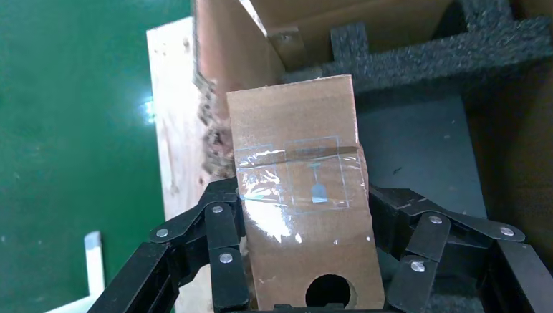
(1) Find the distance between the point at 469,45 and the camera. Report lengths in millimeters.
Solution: 315 mm
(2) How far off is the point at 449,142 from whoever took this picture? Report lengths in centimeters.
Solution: 44.1 cm
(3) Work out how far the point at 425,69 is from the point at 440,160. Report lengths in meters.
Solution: 0.168 m
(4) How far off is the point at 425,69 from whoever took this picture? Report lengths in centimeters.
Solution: 32.4 cm
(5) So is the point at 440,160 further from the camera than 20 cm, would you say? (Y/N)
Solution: Y
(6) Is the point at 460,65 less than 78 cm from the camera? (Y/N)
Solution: Y
